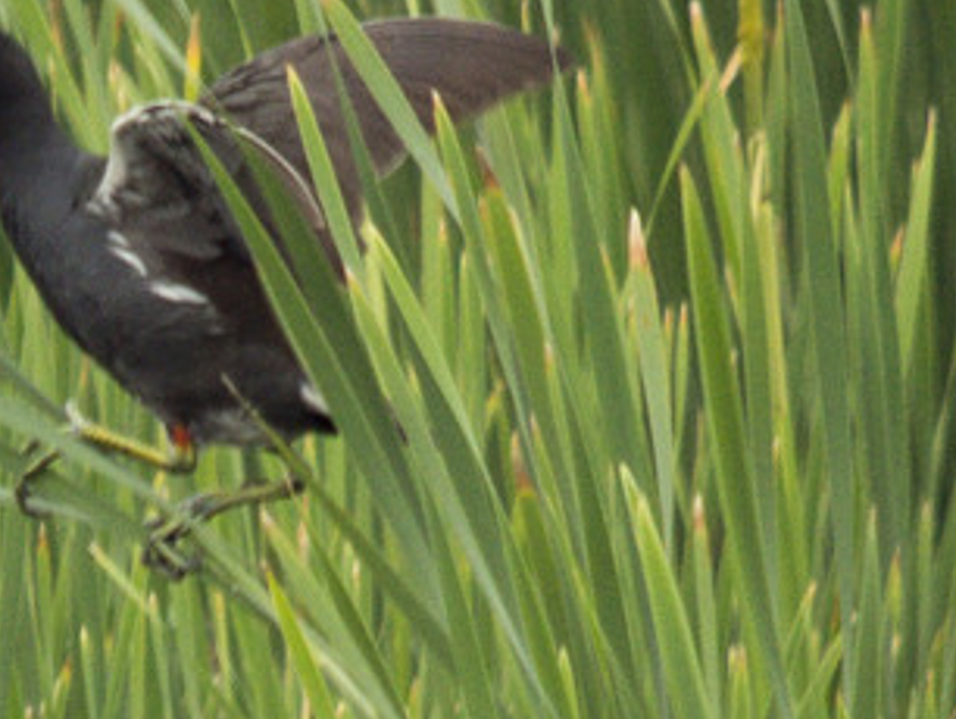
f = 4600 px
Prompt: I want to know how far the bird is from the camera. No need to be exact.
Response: Approximately 2.1 metres.

